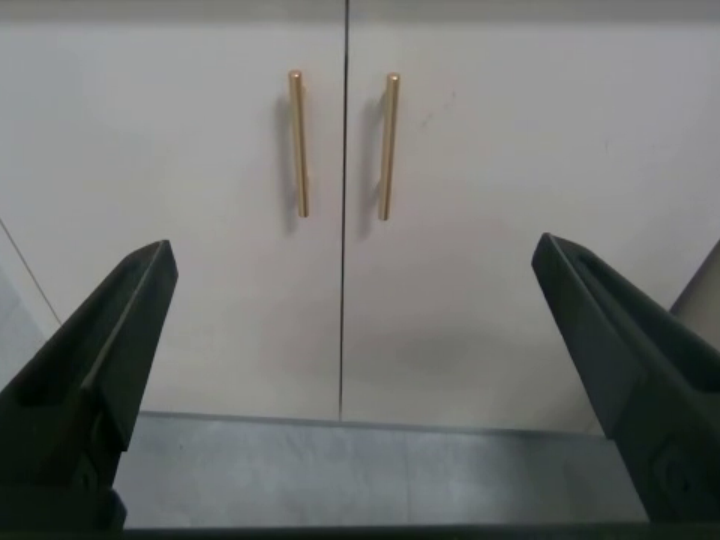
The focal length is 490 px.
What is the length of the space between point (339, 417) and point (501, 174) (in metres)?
0.47

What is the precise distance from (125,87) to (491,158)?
32.6cm

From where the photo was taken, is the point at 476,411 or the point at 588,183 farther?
the point at 476,411

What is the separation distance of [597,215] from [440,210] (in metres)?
0.16

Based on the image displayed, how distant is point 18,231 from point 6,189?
0.06 meters

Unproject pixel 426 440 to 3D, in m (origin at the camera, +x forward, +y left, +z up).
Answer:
(0.884, -0.117, -0.303)

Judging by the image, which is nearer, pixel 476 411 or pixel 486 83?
pixel 486 83

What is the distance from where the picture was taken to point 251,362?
26.35 inches

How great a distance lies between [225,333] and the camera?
62.5cm

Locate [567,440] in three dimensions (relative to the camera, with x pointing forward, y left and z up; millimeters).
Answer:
(905, -370, -305)

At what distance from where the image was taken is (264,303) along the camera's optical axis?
58.8 cm

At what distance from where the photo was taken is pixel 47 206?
1.581ft

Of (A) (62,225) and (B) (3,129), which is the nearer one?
(B) (3,129)

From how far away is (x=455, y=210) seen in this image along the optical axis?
19.75 inches

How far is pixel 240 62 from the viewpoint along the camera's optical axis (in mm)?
389

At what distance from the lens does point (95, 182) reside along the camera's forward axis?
46.3 centimetres

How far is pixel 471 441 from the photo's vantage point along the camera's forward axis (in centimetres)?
88.8

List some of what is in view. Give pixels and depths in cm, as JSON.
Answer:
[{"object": "cabinet doors", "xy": [353, 224], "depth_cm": 50.9}]
